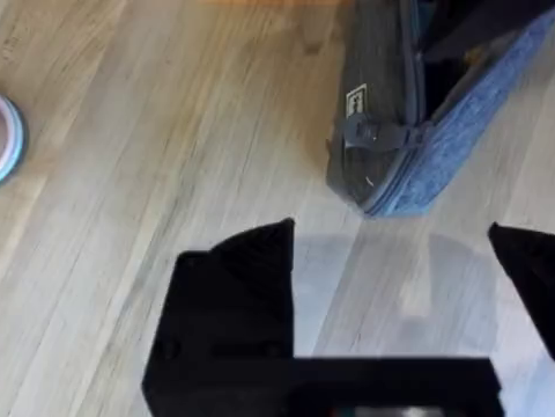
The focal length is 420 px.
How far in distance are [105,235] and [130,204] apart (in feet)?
0.094

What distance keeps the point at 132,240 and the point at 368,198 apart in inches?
6.81

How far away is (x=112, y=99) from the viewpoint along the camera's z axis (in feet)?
1.074

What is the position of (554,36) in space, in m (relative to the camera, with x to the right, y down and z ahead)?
(0.204, -0.126, 0.302)

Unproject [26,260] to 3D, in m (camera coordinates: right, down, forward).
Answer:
(-0.184, 0.038, 0.317)

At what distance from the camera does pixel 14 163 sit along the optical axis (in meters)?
0.318

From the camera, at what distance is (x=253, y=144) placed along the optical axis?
313 millimetres

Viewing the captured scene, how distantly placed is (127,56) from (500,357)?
0.348 metres

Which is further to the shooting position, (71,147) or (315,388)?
(71,147)

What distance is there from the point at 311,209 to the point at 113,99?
17.2 cm

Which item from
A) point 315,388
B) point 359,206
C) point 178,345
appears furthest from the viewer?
point 359,206

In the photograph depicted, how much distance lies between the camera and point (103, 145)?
1.060ft

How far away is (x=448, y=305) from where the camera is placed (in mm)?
286

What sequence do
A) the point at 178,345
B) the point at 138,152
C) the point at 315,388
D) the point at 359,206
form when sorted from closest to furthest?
the point at 315,388, the point at 178,345, the point at 359,206, the point at 138,152

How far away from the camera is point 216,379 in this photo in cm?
12.5

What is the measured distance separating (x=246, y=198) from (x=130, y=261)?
96 mm

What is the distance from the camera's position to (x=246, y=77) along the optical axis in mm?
320

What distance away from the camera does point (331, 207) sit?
0.302 m

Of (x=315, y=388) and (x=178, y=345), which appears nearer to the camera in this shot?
(x=315, y=388)

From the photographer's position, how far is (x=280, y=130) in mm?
313

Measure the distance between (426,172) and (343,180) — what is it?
57 mm

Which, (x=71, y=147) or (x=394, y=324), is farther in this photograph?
(x=71, y=147)

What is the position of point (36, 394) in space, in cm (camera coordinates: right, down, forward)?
(-17.0, 13.1, 30.4)
